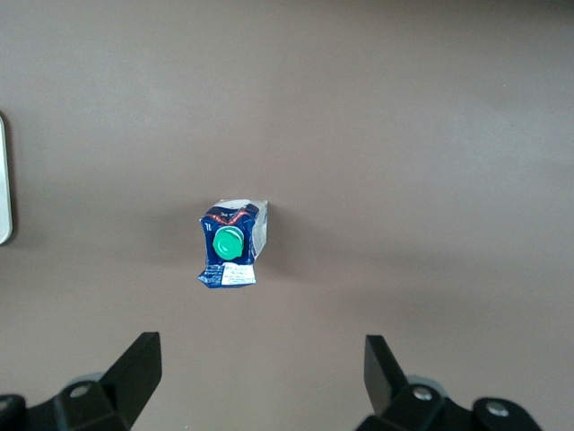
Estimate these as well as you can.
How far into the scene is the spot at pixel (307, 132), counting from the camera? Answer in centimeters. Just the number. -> 53.5
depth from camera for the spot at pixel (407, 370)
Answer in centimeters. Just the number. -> 60.5
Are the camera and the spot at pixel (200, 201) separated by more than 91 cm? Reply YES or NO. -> NO.
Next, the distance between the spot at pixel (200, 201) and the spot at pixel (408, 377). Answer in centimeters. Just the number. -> 47.0
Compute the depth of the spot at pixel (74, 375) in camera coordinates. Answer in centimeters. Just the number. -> 60.2
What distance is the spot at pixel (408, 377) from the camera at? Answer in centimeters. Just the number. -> 60.8
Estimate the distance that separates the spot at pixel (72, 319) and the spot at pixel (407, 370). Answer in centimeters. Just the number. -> 58.4
